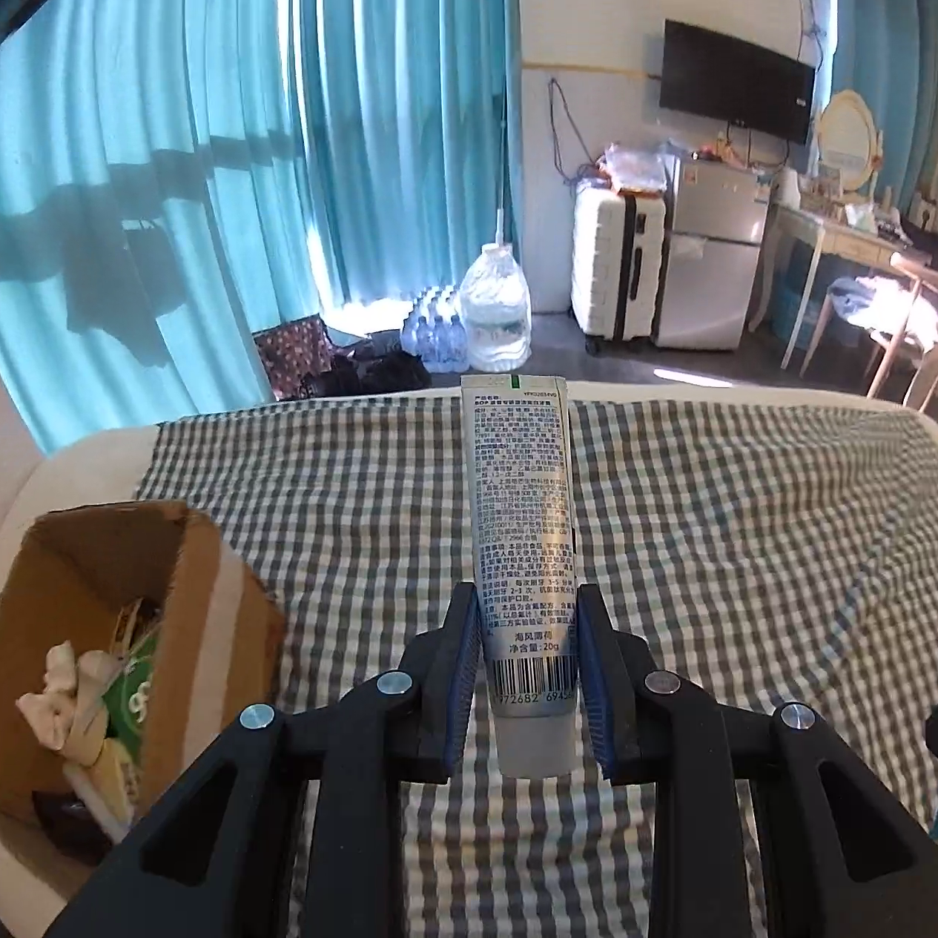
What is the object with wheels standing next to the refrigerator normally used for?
Carrying belongings when travelling.
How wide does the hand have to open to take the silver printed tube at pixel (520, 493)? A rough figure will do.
1 inch
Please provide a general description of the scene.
The photo shows a lived-in room in which a black two-jaw gripper holds a printed tube above a surface covered with a checked cloth. An open cardboard box containing assorted items stands on the left. In the background are turquoise curtains, bottled water, a white suitcase, a small refrigerator, a wall-mounted screen and a dressing table with a mirror.
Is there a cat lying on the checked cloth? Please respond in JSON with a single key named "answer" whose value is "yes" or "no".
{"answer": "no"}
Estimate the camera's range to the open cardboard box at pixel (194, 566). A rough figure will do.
9 inches
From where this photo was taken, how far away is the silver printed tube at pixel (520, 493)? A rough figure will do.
5 inches
